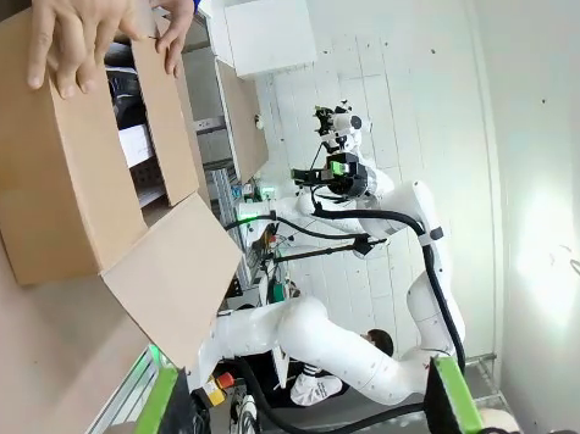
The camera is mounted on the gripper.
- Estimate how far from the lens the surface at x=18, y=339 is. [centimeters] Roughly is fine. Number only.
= 36
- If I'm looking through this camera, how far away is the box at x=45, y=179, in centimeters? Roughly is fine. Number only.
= 34
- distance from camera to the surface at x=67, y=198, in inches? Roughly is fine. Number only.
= 14
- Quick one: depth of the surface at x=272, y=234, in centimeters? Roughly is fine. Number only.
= 256
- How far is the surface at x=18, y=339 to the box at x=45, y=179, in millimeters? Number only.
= 160
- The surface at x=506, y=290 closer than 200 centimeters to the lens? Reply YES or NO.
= NO
